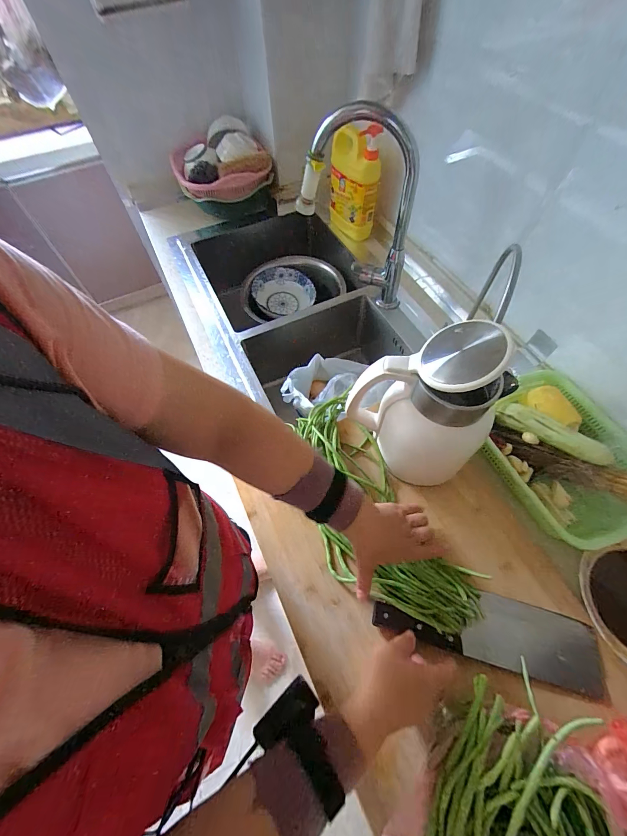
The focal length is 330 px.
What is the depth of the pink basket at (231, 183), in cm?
92.8
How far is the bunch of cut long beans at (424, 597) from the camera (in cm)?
46.9
